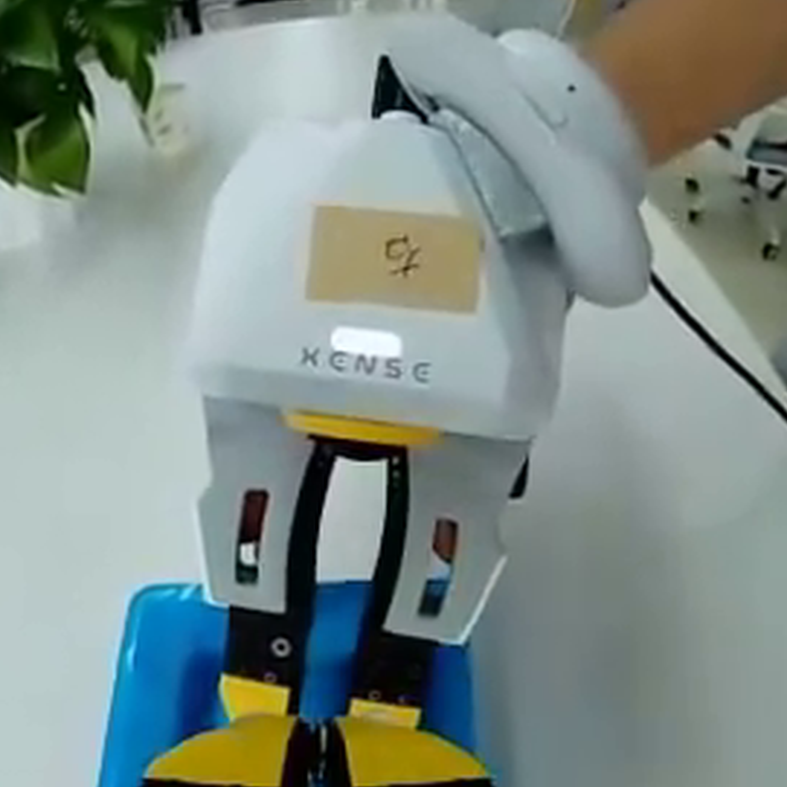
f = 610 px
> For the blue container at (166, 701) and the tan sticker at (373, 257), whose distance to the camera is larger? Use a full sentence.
Between the blue container at (166, 701) and the tan sticker at (373, 257), the greater distance from the camera belongs to the blue container.
